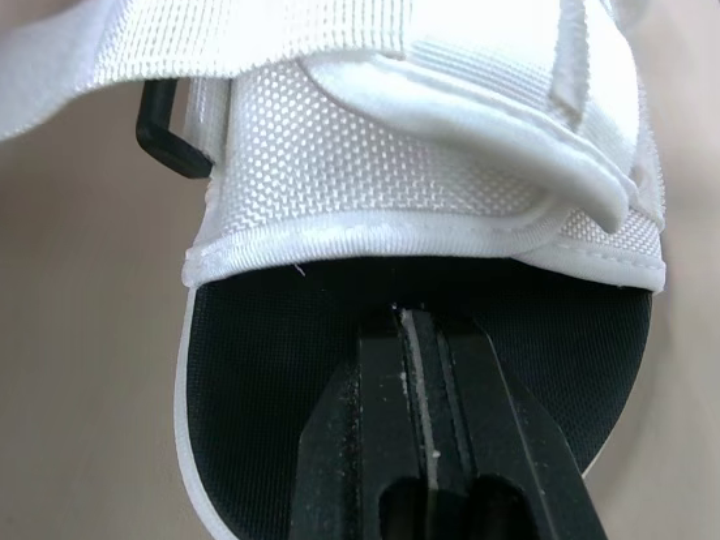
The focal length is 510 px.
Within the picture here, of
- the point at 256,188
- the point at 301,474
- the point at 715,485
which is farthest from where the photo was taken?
the point at 715,485

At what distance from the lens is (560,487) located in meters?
0.057

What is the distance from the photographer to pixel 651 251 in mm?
116

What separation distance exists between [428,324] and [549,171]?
0.031m

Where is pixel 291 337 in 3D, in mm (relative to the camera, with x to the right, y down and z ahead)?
(-14, 14, 102)

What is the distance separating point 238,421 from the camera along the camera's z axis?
96 millimetres

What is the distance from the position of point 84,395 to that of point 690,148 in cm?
17.8

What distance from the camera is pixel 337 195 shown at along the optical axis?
0.081 metres

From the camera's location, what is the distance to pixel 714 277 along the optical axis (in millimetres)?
130

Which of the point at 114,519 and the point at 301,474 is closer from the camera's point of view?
the point at 301,474

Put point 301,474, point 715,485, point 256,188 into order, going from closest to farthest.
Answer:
point 301,474 < point 256,188 < point 715,485

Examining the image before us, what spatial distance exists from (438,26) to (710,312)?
0.337 feet

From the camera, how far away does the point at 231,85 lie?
8.9cm

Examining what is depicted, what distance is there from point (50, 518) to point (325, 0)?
0.374 ft

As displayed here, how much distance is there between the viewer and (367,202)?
80 millimetres

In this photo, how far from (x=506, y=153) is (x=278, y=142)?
0.037 meters

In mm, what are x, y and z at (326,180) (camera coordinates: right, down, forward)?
(-5, -14, 82)

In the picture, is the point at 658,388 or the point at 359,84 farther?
the point at 658,388

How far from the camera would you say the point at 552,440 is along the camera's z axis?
0.205 ft

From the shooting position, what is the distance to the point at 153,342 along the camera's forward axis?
11.6 cm

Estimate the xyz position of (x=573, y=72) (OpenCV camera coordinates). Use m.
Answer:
(0.035, -0.032, 0.082)

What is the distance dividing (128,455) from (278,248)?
0.064 m

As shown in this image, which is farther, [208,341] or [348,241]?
[208,341]
